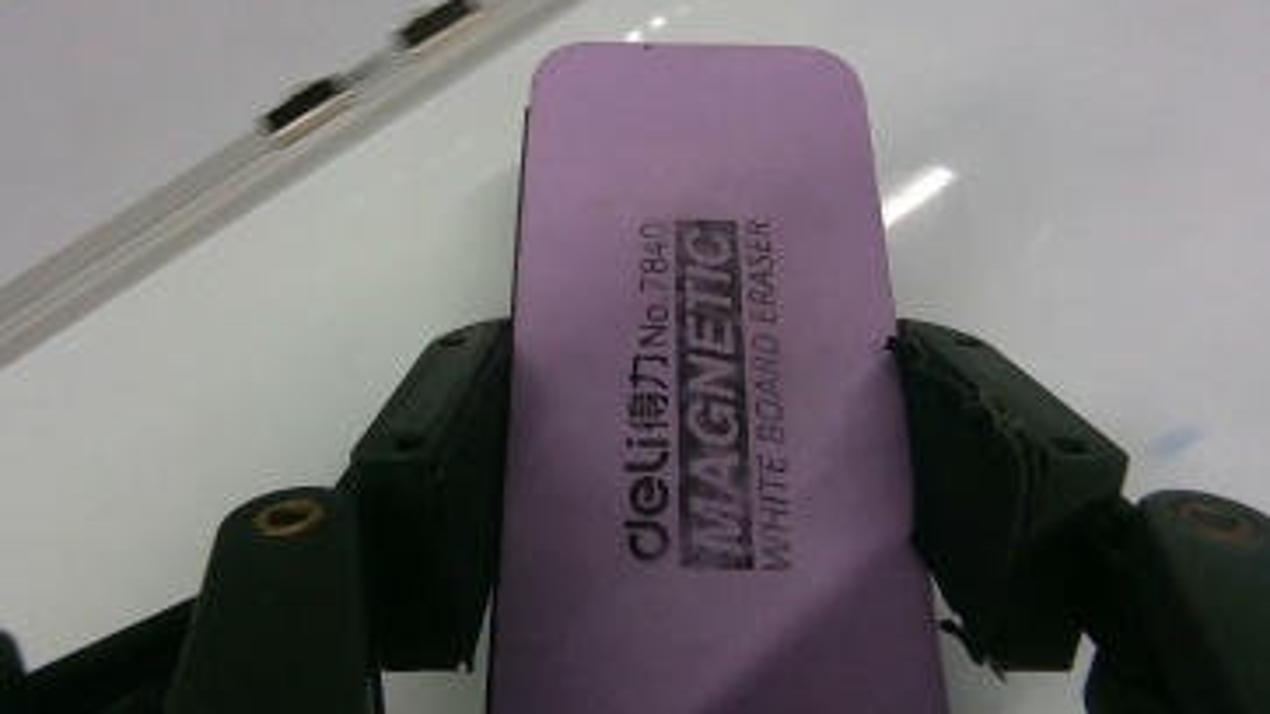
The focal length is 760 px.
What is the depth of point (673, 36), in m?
0.158
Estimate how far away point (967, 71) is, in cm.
14.5
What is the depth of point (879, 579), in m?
0.081
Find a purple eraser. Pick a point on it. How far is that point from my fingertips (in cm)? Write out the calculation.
Where the fingertips would meet: pixel (694, 404), depth ~ 11.4 cm
Purple eraser: pixel (715, 642), depth ~ 7.8 cm
Forward = object depth - fingertip depth = 7.8 - 11.4 = -3.6 cm
Right of the fingertips ~ -0.1 cm
Down from the fingertips ~ 2.2 cm
Straight-line distance = sqrt(forward**2 + right**2 + down**2) = sqrt((-3.6)**2 + (-0.1)**2 + 2.2**2) = 4.2 cm
